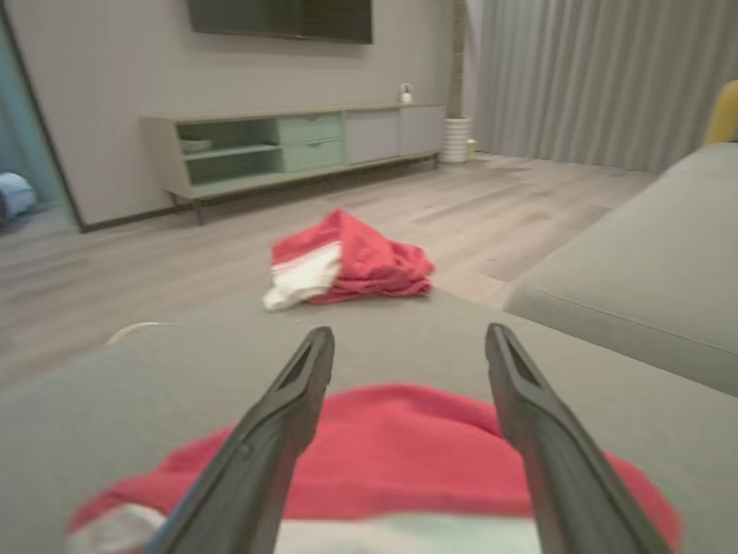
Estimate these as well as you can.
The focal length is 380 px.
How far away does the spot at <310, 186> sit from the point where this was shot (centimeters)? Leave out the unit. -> 277.8
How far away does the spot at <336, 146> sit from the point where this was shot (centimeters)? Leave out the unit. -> 245.1
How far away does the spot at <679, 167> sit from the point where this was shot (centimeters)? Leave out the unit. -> 132.8
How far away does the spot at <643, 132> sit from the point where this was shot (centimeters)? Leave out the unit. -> 290.9
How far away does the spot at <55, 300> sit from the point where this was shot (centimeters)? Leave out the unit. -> 135.4
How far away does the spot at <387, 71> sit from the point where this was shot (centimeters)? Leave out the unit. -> 298.9
